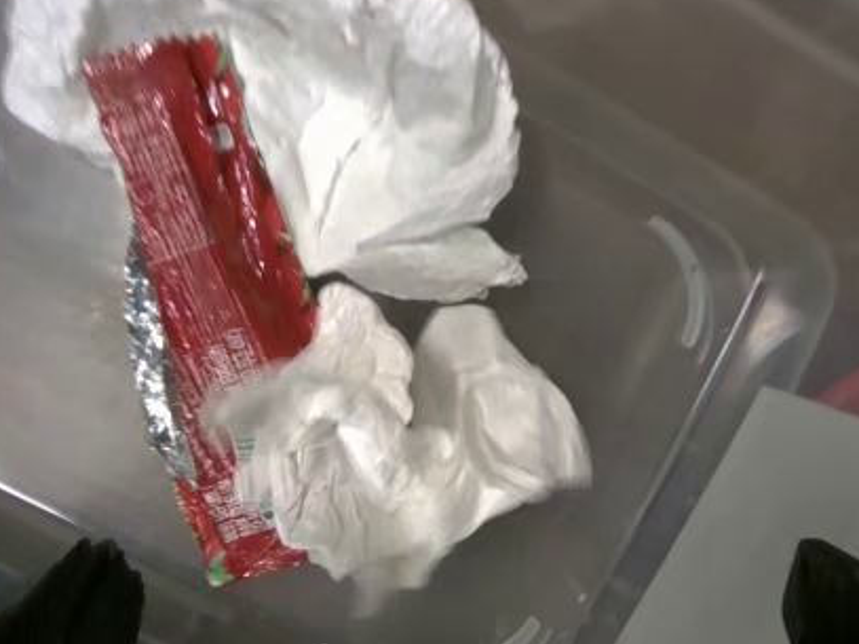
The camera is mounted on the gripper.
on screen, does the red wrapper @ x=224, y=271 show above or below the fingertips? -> The red wrapper @ x=224, y=271 appears above the fingertips in the photo.
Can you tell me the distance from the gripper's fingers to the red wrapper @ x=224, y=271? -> Estimated at 0.102 m.
